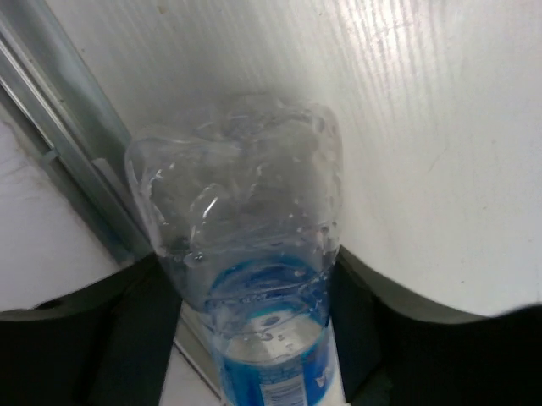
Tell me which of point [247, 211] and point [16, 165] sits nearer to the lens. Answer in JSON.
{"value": "point [247, 211]"}
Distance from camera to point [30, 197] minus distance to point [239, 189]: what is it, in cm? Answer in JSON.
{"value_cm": 3.0}
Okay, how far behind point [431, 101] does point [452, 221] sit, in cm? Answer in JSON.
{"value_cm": 2.8}
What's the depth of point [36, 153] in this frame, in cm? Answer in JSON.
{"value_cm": 13.8}
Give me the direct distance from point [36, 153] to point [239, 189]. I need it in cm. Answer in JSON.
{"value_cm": 9.1}
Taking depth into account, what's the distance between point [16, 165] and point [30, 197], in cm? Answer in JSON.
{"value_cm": 1.6}
